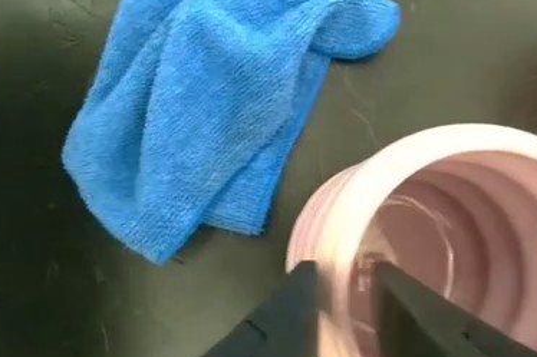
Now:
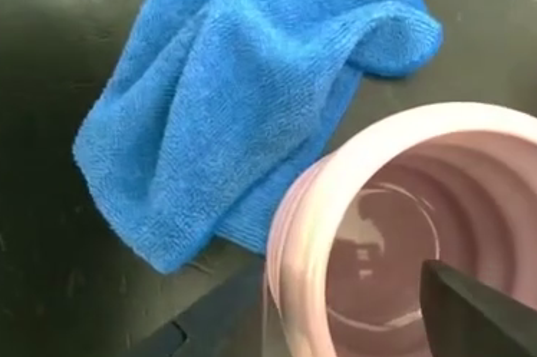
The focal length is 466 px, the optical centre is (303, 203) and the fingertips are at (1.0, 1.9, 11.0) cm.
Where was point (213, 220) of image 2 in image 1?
[198, 209]
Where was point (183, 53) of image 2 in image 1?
[155, 56]
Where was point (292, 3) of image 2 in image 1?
out of view
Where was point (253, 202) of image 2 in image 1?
[236, 189]
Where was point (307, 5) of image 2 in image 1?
out of view
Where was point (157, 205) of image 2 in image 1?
[143, 199]
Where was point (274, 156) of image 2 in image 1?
[253, 144]
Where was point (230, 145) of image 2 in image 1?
[209, 137]
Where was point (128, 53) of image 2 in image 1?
[105, 62]
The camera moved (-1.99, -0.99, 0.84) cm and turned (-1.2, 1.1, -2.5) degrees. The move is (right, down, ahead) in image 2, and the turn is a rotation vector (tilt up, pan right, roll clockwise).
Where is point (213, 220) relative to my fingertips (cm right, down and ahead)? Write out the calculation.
Match in image 1: (198, 209)
Lens distortion: small
Without the rotation = (198, 209) rotated by (1.2, -1.1, 2.5) degrees = (189, 194)
Disparity in y = 194 - 220 = -26 px
Pixels from centre = 194 - 203 = -9 px
Depth = (focal length * move down - pixels from centre * move ahead) / disparity = (466 * (-0.99) - (-9) * 0.84) / (-26) = (-461.34 - (-7.56)) / (-26) = -453.78 / (-26) = 17.5 cm
Right of the camera = (x - centre x) * depth / focal length = (213 - 303) * 17.5 / 466 = -3.4 cm
Down from the camera = (y - centre y) * depth / focal length = (220 - 203) * 17.5 / 466 = 0.6 cm
Offset = (right, down, depth) - fingertips = (-3.4, 0.6, 17.5) - (1.0, 1.9, 11.0) = (-4.4, -1.3, 6.5) cm
Between the fingers? no
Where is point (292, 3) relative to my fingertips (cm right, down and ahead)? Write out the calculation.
Match in image 1: out of view, so can't triangulate
Depth ~ 17.2 cm
Right of the camera = (x - centre x) * depth / focal length = (292 - 303) * 17.2 / 466 = -0.4 cm
Down from the camera = (y - centre y) * depth / focal length = (3 - 203) * 17.2 / 466 = -7.4 cm
Offset = (right, down, depth) - fingertips = (-0.4, -7.4, 17.2) - (1.0, 1.9, 11.0) = (-1.4, -9.3, 6.2) cm
Between the fingers? no
